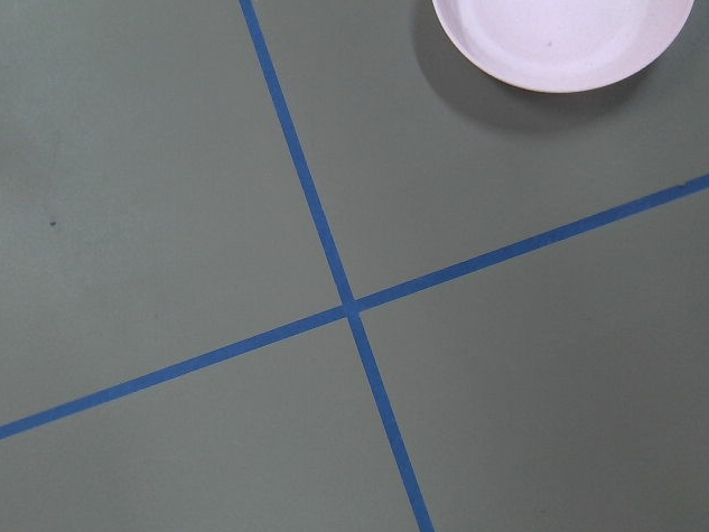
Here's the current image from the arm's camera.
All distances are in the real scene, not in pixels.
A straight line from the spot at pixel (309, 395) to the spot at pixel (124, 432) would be 15.1 cm long.
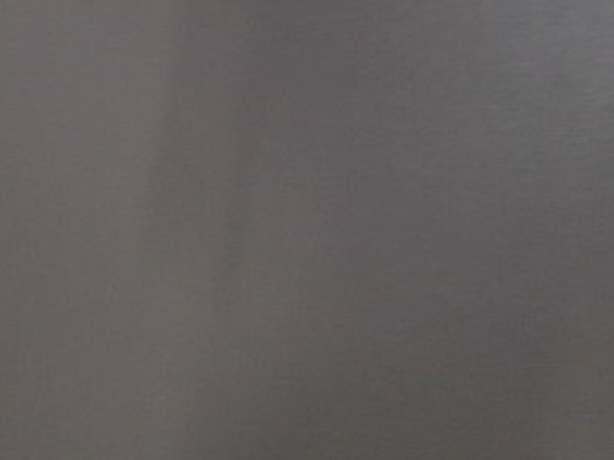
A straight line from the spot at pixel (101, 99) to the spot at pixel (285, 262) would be 10.8 cm long.
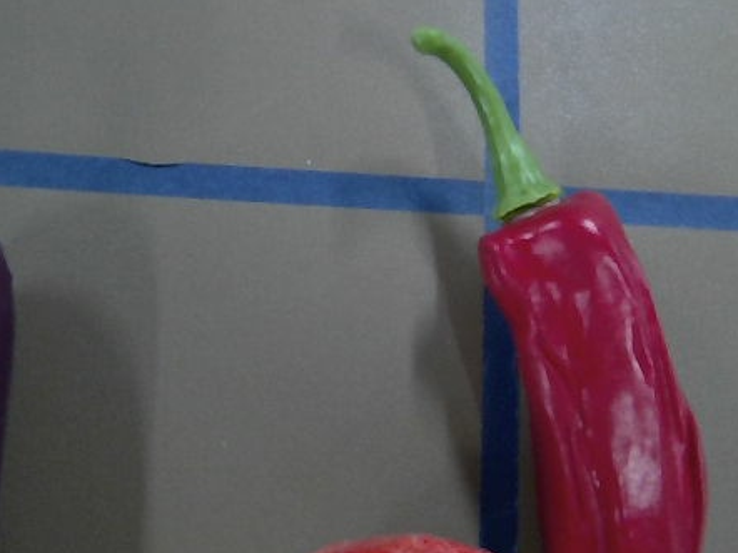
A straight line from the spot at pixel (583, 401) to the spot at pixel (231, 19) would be 14.1 cm long.
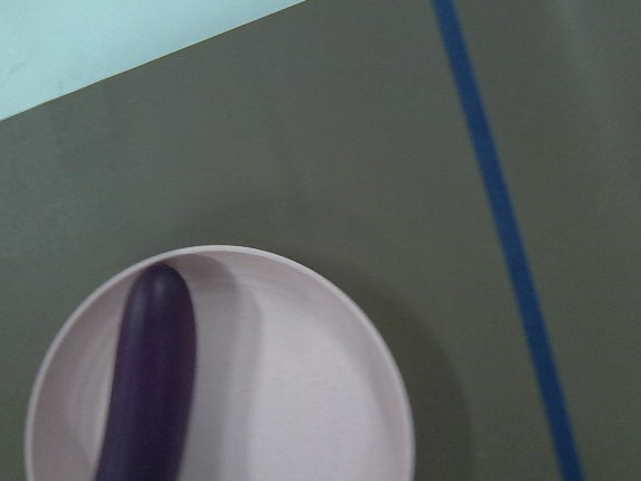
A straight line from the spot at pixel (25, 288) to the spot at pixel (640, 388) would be 32.5 cm long.
